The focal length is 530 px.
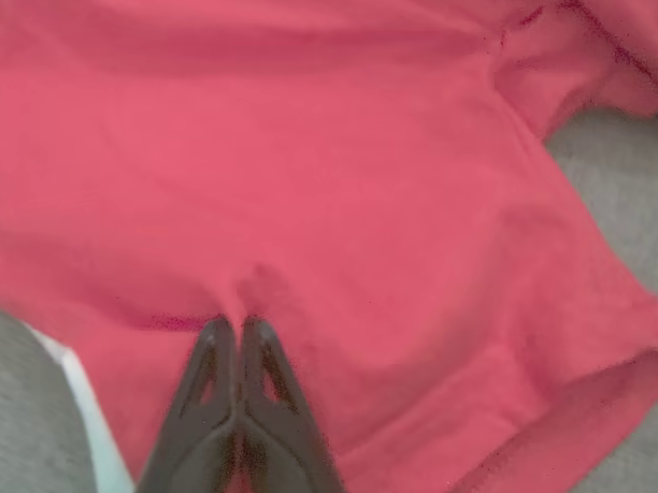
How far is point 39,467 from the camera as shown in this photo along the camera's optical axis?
0.367ft

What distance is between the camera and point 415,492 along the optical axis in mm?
114

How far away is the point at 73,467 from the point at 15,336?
0.127 feet

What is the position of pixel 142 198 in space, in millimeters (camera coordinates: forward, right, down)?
(135, -49, -13)

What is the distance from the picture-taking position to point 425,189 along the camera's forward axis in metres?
0.144

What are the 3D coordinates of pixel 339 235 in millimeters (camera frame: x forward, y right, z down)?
(135, 2, -3)

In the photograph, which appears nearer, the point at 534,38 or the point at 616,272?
the point at 616,272

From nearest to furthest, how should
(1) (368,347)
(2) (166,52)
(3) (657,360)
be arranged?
(1) (368,347) < (3) (657,360) < (2) (166,52)

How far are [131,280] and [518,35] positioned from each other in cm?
12.9

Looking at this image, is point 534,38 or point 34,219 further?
point 534,38

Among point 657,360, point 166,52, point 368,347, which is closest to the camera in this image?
point 368,347

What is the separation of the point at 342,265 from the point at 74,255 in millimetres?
67

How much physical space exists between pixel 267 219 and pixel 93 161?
0.053m

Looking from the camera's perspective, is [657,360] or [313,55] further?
[313,55]

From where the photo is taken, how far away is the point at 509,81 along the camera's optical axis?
0.165 metres

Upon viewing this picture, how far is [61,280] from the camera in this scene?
0.125 m

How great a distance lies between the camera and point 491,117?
157 mm

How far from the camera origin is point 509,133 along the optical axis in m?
0.155

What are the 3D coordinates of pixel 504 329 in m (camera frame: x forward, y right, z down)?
(0.133, 0.041, 0.020)

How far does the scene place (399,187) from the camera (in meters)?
0.144

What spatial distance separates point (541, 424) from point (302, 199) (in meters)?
0.079

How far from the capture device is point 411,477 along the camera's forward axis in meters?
0.115

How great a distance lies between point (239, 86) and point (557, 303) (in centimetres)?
10.5
